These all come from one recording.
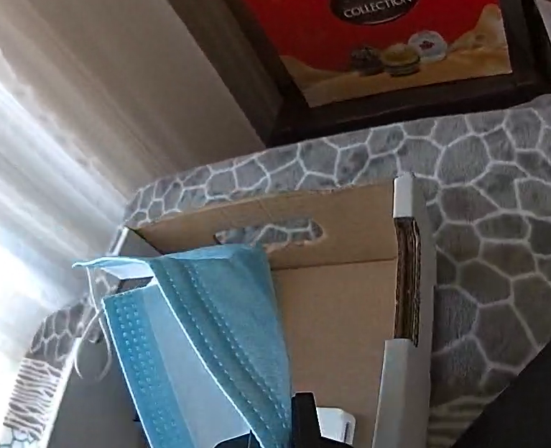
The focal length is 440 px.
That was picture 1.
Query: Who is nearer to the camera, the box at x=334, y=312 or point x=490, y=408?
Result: point x=490, y=408
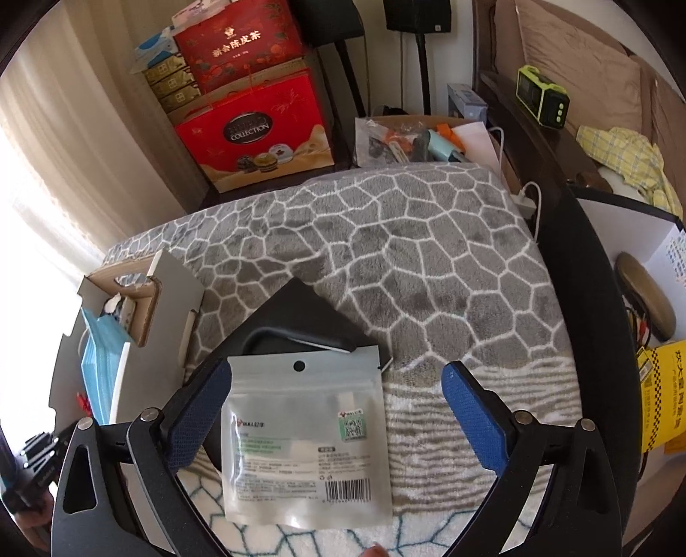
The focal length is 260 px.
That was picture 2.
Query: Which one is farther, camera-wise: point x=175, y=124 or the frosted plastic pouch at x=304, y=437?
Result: point x=175, y=124
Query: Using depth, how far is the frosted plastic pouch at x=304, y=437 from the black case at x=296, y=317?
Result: about 8.5 cm
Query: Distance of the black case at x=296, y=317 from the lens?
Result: about 18.8 cm
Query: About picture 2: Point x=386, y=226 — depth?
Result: about 21.7 cm
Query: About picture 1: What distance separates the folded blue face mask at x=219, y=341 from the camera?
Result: about 10.4 cm
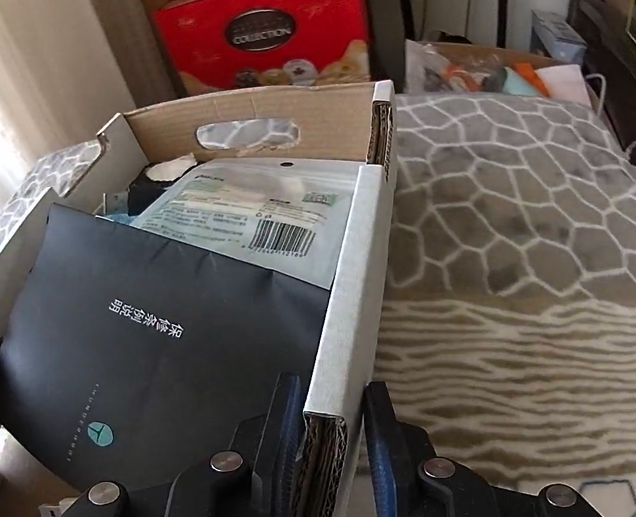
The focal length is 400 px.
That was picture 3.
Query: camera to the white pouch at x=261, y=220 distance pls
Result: about 17.2 cm
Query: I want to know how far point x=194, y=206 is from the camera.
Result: about 18.1 cm
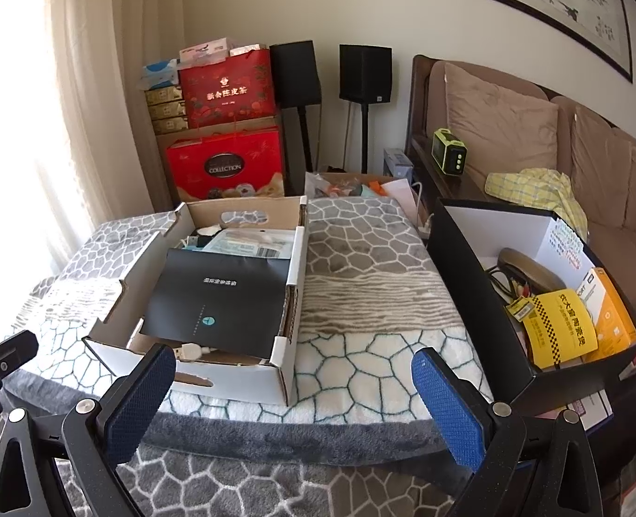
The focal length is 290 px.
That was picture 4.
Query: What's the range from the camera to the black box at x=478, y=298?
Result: about 29.4 cm
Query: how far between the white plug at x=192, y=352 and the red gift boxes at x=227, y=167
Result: about 64.8 cm
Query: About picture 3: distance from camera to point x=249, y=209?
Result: about 17.7 cm
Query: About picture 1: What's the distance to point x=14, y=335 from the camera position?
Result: about 47.1 cm
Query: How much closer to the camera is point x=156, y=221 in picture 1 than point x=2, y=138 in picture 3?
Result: 10.7 cm
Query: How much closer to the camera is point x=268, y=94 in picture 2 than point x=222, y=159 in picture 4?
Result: 31.4 cm
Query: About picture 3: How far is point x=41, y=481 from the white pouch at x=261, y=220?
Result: about 16.0 cm
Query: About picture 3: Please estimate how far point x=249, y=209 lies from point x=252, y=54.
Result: about 53.3 cm
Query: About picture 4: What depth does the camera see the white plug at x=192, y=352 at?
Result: about 22.1 cm
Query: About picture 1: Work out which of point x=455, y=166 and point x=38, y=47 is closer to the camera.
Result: point x=455, y=166
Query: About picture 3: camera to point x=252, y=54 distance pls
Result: about 60.0 cm
